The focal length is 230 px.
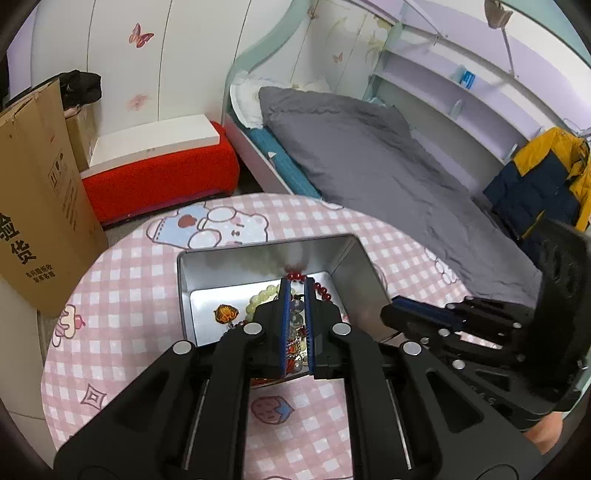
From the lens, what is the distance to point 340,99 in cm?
114.1

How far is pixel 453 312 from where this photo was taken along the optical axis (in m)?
0.128

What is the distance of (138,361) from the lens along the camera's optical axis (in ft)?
0.418

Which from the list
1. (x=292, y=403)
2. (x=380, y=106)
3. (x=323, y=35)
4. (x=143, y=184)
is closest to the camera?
(x=292, y=403)

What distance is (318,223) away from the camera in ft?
0.935

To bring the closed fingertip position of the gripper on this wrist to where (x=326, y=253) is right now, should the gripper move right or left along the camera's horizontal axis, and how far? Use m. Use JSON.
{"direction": "right", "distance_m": 0.026}

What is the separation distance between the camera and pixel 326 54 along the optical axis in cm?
116.2

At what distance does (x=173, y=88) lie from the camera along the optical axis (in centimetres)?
88.0

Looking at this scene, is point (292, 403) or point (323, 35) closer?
point (292, 403)

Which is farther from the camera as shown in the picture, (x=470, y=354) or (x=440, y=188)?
(x=440, y=188)

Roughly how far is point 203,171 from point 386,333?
1039 millimetres

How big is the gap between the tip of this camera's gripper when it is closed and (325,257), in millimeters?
81

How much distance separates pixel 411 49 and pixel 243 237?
6.075 feet

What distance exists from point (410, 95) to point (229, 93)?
1.281 metres

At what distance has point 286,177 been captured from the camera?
0.831 metres

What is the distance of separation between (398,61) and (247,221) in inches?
71.84

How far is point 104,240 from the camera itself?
77.5 cm

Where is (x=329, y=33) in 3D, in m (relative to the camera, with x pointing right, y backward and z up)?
(0.201, -1.032, 1.216)

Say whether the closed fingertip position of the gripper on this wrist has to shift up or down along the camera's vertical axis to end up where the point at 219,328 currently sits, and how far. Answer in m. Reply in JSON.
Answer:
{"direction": "down", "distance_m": 0.049}

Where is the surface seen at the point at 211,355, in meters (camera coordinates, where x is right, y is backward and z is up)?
(-0.031, -0.070, -0.047)

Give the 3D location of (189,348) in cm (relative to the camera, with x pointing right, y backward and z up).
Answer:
(-3.8, -6.6, -4.2)

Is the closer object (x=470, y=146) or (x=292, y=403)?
(x=292, y=403)

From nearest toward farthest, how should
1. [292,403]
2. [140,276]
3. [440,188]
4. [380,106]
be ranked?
[292,403] < [140,276] < [440,188] < [380,106]

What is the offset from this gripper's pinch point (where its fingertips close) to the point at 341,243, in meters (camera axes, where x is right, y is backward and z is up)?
(0.039, -0.065, 0.021)

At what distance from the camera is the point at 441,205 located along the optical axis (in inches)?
32.34

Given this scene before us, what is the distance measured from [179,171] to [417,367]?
3.500ft

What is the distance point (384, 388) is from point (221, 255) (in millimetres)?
133
